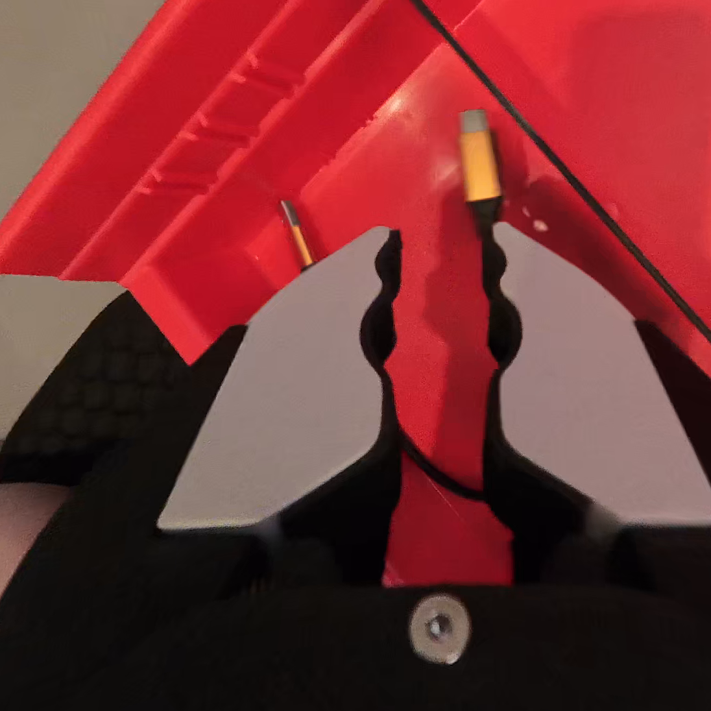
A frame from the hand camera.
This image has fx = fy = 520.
Question: Okay, the surface at <305, 566> versus the surface at <697, 166>: which one's closer to the camera?
Answer: The surface at <305, 566>

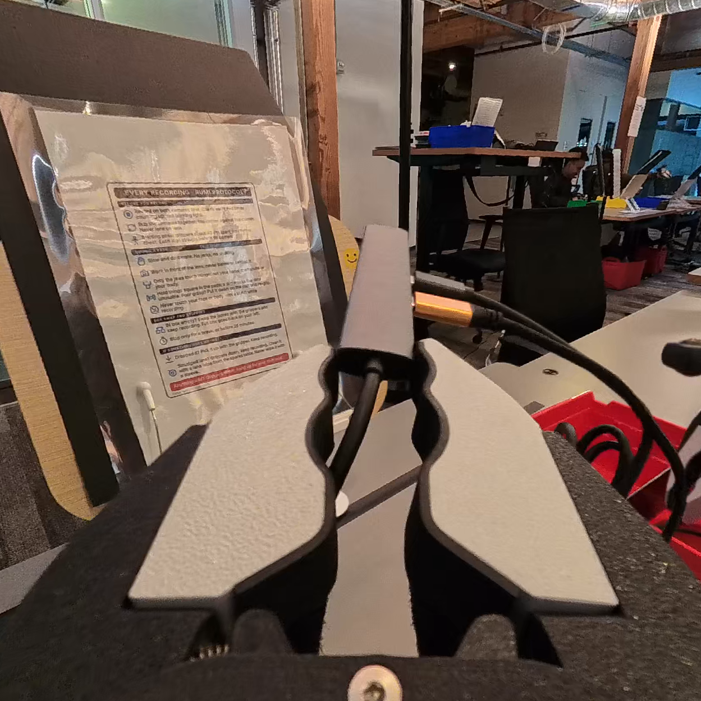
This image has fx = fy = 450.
Question: Okay, the surface at <664, 485> versus the hub located at <378, 301>: which one's closer to the camera?
Answer: The hub located at <378, 301>

